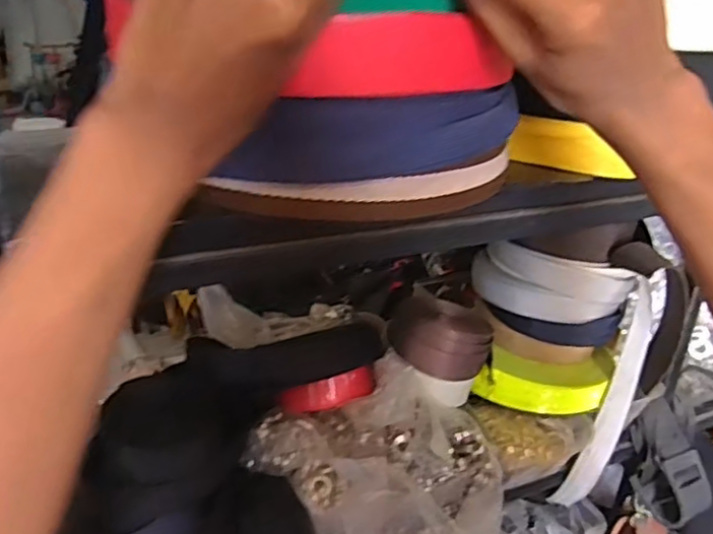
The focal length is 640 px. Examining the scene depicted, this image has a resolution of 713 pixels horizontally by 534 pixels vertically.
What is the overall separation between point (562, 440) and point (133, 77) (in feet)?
1.527

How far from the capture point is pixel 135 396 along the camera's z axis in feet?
1.479

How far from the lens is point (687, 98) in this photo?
0.310m

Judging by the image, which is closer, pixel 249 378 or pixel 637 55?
pixel 637 55

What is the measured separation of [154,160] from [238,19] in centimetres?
6.4

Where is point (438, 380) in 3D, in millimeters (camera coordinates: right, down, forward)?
(66, 92, 518)

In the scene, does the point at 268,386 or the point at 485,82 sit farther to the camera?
the point at 268,386

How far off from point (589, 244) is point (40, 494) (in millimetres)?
466

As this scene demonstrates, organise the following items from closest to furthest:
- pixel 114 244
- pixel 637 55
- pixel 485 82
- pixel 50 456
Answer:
pixel 50 456, pixel 114 244, pixel 637 55, pixel 485 82

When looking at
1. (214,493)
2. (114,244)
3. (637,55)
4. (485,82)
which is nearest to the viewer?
(114,244)

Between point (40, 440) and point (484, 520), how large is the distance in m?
0.341

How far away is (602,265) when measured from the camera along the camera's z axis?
1.794ft

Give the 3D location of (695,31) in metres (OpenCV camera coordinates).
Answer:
(0.262, -0.182, 0.493)

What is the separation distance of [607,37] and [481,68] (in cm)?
7.3

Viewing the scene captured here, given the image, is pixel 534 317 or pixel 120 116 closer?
pixel 120 116

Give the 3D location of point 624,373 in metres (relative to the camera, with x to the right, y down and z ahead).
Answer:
(0.239, 0.095, 0.569)

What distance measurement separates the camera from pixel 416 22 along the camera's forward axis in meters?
0.305

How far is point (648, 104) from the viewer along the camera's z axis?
0.308 m

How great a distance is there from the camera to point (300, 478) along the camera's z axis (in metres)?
0.471

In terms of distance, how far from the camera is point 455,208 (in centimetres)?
41.0

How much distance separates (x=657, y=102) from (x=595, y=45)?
0.056m

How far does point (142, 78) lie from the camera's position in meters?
0.254

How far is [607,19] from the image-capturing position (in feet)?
0.895
